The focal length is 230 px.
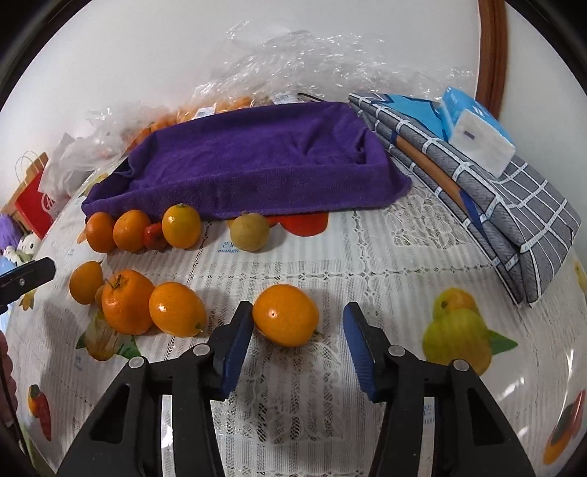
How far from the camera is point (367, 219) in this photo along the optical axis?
0.567 feet

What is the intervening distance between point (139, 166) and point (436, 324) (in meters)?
0.387

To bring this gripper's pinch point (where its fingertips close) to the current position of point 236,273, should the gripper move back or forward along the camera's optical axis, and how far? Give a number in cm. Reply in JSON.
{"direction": "forward", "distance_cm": 2.1}

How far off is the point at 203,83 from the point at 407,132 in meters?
0.451

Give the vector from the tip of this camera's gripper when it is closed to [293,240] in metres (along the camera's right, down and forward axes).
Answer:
(-0.004, -0.044, 0.037)

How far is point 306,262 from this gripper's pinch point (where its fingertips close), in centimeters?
3.7

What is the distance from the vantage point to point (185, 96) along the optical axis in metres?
0.394

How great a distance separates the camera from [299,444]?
0.079m

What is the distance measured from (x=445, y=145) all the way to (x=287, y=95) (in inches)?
11.23

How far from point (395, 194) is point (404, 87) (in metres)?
0.342

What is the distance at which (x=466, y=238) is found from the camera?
0.499 ft

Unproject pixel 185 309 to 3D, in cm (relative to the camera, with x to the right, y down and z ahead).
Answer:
(-6.1, 3.2, 10.9)

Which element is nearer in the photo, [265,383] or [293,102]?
[265,383]

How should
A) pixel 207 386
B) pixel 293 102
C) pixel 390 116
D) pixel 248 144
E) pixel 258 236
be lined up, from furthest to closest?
pixel 293 102, pixel 248 144, pixel 390 116, pixel 258 236, pixel 207 386

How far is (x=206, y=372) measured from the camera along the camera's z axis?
66 mm

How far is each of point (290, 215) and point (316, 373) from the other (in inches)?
4.78

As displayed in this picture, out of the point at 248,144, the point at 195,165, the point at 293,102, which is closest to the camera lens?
the point at 195,165

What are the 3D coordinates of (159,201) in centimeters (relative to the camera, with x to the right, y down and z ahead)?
(-12.3, -4.3, 17.0)

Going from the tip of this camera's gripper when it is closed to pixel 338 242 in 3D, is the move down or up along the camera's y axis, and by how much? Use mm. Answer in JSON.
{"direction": "up", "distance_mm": 42}

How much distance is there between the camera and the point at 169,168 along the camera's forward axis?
0.256m

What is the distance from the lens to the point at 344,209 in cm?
18.1

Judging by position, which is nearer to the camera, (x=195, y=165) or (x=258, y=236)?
(x=258, y=236)

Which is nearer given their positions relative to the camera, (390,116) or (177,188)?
(177,188)

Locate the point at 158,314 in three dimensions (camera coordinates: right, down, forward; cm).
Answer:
(-7.9, 3.6, 10.6)

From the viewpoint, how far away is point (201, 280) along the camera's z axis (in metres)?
0.148

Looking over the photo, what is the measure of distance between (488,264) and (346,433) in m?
0.160

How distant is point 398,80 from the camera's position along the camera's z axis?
32.8 cm
